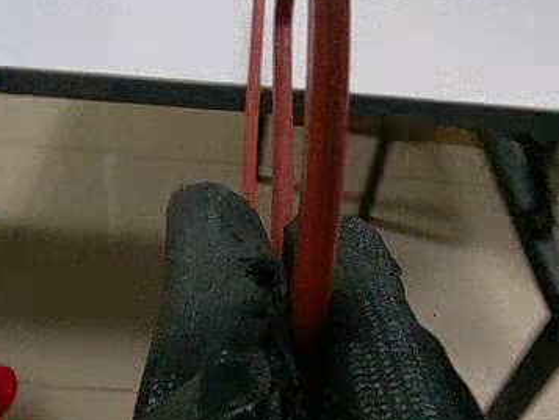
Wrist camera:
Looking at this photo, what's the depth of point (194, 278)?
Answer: Approximately 7.0 cm
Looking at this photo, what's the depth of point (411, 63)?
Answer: Approximately 32.8 cm
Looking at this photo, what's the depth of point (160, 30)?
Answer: Approximately 31.6 cm
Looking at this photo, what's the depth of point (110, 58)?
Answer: Approximately 29.0 cm
